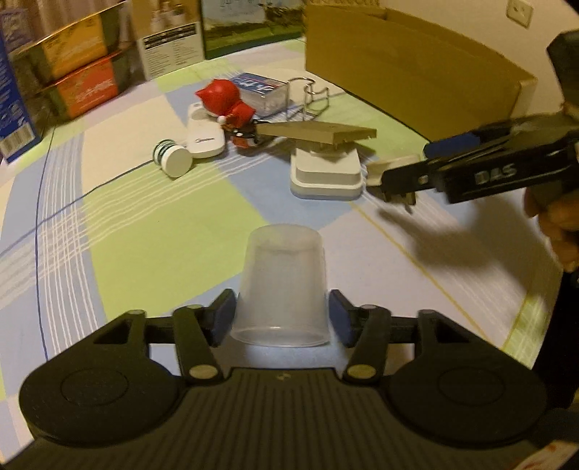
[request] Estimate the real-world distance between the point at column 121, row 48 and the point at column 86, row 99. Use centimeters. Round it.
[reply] 11 cm
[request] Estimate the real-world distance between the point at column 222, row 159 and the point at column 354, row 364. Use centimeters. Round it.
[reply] 23 cm
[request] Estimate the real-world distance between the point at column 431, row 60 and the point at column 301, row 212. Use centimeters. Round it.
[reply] 22 cm
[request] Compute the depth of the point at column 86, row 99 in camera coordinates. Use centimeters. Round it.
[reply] 33 cm
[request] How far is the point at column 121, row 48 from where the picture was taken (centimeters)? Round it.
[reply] 32 cm
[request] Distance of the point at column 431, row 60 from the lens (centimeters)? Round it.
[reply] 22 cm
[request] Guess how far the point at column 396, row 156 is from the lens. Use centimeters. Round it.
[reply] 26 cm
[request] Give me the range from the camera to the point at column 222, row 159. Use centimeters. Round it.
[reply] 26 cm
